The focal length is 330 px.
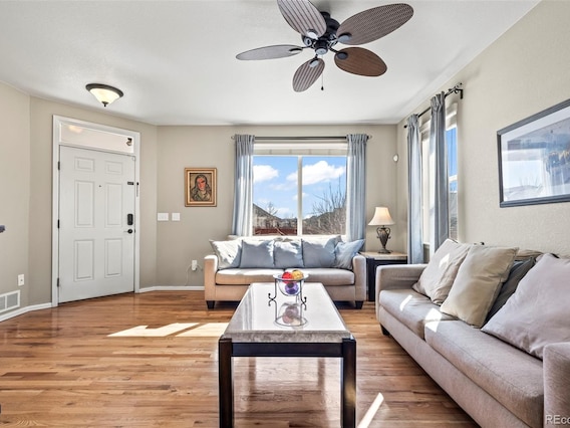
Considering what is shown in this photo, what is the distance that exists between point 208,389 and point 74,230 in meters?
3.29

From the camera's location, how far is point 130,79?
3.46 m

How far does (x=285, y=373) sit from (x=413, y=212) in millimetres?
2736

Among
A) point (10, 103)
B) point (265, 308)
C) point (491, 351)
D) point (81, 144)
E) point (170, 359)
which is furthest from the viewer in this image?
point (81, 144)

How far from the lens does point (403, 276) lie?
2989 millimetres

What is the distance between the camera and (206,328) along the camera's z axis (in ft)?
10.7

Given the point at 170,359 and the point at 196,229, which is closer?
the point at 170,359

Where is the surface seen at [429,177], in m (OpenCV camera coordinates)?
(1.80, -0.46, 4.11)

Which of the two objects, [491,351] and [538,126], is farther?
[538,126]

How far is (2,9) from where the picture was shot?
2.34 m

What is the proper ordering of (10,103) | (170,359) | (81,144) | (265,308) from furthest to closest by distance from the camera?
(81,144)
(10,103)
(170,359)
(265,308)

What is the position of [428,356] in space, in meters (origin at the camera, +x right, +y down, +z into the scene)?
(0.88, 0.88, 2.03)

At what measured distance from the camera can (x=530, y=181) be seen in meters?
2.29

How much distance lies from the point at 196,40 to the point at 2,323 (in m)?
3.48

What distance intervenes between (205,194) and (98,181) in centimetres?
143

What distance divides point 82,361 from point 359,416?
2060 mm

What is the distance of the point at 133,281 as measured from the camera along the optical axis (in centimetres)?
489

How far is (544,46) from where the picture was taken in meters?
2.15

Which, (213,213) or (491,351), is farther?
(213,213)

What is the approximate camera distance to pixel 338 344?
1605 mm

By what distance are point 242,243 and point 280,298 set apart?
7.04ft

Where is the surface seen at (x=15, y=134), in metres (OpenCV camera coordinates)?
(-3.05, -0.90, 3.78)

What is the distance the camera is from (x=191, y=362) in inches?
97.3
